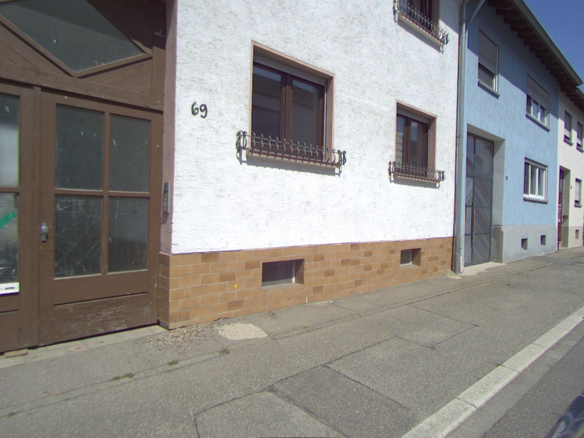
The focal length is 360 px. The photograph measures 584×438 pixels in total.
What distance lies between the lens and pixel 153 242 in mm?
4214

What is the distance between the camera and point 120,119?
3923 mm

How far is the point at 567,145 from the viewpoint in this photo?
15.6 metres

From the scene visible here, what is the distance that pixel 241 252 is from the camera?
461 centimetres

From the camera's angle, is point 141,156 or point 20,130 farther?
point 141,156

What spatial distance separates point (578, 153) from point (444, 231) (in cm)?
1388

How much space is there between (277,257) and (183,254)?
1.38m

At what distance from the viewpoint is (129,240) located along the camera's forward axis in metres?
4.03

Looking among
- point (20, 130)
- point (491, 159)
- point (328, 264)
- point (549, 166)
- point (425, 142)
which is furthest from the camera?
point (549, 166)

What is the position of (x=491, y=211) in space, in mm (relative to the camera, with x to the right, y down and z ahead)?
(5986, -209, 10779)

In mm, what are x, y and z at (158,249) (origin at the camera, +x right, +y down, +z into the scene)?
(-1550, 344, 4240)

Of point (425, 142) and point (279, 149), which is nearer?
point (279, 149)

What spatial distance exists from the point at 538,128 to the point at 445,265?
26.1ft

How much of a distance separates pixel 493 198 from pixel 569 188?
9.01m

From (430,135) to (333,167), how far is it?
11.1 ft

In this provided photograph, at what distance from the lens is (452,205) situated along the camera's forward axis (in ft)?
27.5

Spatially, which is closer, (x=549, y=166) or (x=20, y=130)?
(x=20, y=130)

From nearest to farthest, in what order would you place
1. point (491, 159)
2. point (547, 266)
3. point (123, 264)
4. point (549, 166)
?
point (123, 264) < point (547, 266) < point (491, 159) < point (549, 166)

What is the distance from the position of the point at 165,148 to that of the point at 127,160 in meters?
0.43

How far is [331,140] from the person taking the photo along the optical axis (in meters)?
5.69

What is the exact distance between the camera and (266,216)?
16.0 ft

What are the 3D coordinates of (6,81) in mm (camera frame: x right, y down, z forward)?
(-2569, -1194, 3299)

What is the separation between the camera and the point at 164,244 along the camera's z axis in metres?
4.20
